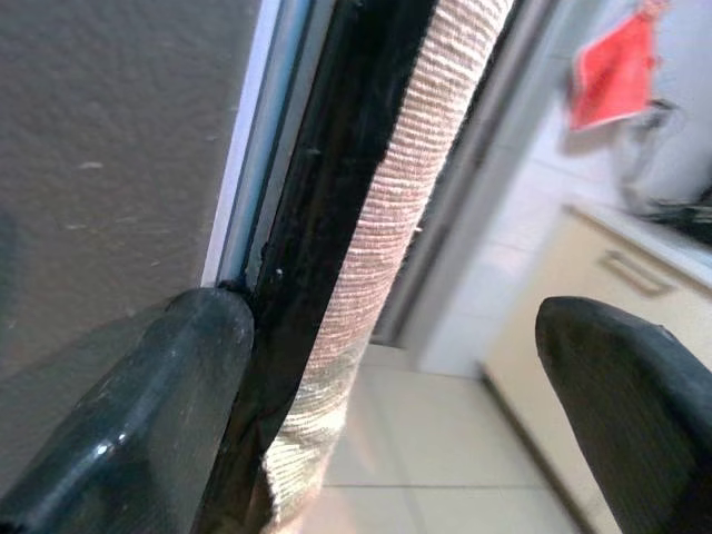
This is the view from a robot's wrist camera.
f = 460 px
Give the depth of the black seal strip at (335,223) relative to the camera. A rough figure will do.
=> 9 centimeters
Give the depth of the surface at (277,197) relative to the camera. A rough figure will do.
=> 9 centimeters
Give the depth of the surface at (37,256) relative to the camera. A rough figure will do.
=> 9 centimeters
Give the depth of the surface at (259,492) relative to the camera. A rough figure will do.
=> 12 centimeters
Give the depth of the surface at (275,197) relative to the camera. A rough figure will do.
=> 9 centimeters
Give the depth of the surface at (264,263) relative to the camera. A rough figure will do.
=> 9 centimeters
